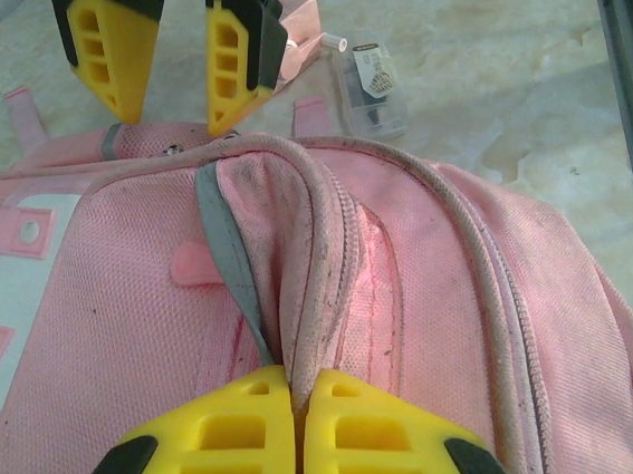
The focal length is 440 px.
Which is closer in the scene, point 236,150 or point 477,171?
point 236,150

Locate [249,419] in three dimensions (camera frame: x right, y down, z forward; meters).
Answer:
(-0.011, 0.030, 0.072)

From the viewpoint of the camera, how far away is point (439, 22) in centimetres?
40.3

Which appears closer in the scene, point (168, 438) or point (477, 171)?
point (168, 438)

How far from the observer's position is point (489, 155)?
0.989 feet

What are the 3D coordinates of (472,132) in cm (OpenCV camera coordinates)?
(11.1, -7.5, 31.6)

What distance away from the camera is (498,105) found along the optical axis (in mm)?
329

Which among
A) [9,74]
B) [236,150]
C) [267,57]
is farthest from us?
[9,74]

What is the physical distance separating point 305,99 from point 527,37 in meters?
0.193

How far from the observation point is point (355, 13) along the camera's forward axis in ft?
1.429

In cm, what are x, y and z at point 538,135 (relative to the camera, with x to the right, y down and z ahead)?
(15.2, -7.0, 30.6)

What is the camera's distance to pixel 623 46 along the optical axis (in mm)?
347

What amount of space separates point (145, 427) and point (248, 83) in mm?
167

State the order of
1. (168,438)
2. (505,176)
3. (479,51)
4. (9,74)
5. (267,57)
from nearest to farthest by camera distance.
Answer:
1. (168,438)
2. (267,57)
3. (505,176)
4. (479,51)
5. (9,74)

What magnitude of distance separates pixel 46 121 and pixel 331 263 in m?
0.429

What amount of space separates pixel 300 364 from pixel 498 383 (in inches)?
1.88

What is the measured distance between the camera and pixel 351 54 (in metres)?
0.379

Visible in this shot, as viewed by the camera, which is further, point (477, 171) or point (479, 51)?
point (479, 51)

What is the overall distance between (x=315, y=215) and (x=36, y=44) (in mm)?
580

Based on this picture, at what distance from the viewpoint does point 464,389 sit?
0.336ft

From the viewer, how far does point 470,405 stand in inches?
3.95

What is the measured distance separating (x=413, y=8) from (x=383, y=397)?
1.427 ft

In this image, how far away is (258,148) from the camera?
12.4 cm
